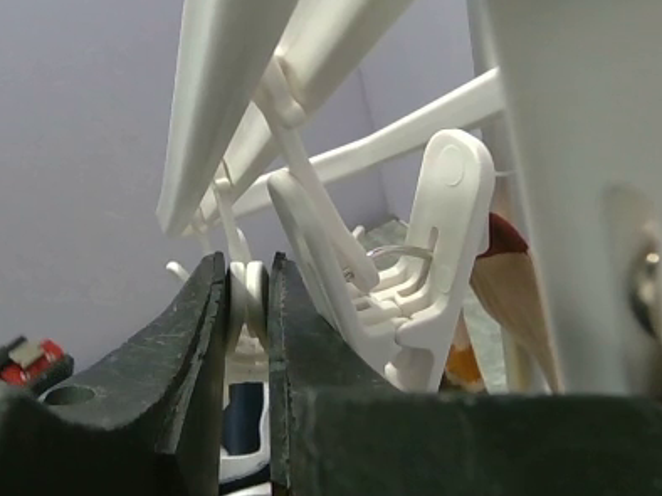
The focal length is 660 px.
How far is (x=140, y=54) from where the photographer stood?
29.82 inches

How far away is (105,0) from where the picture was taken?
2.351 ft

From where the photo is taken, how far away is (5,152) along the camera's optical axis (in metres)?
0.73

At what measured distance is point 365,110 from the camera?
931 millimetres

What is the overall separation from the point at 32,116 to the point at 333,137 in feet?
1.31

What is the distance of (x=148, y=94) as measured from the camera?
78.0 centimetres

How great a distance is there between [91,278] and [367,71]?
45.5cm

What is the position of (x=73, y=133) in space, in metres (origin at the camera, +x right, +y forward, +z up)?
(-0.307, 0.756, 0.135)

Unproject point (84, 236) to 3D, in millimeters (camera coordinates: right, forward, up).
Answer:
(-310, 810, 14)

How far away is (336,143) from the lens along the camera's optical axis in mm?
931

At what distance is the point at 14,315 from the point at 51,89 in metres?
0.29

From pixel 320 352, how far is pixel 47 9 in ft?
2.41

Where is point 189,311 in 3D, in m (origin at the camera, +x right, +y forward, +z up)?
(-0.025, 0.114, -0.011)

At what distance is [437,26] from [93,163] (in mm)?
433

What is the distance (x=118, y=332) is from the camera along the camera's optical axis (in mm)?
878

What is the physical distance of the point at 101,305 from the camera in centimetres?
85.4

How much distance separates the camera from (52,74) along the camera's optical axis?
721mm
